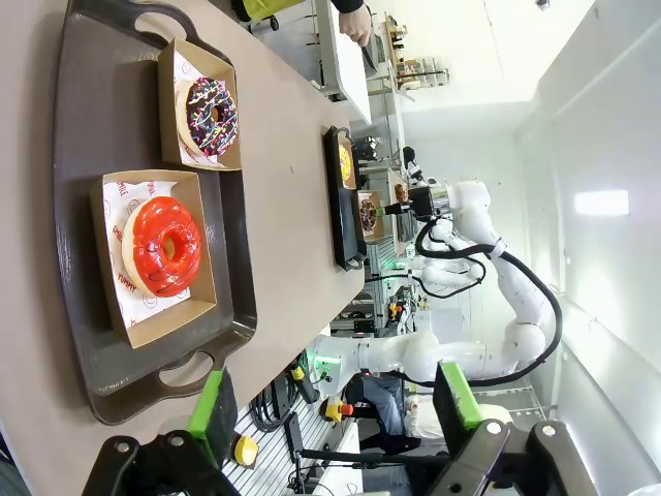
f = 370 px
Query: Depth to the point at x=21, y=214, please.
Result: 21cm.
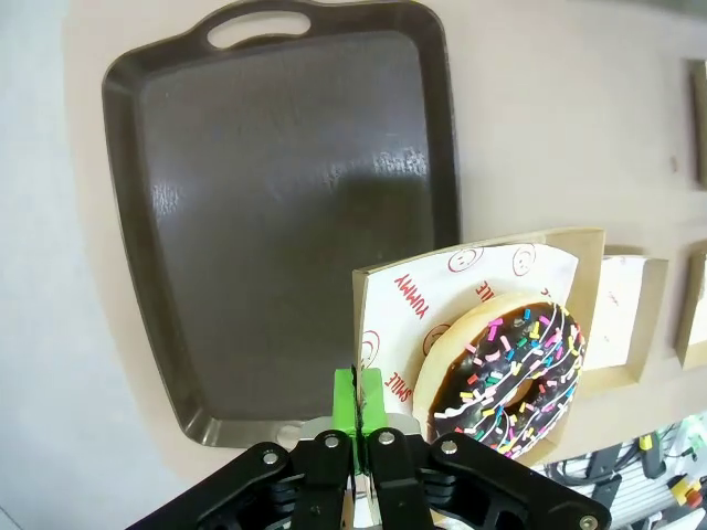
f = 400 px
Query: Depth to the point at x=90, y=175, please.
Result: 32cm.
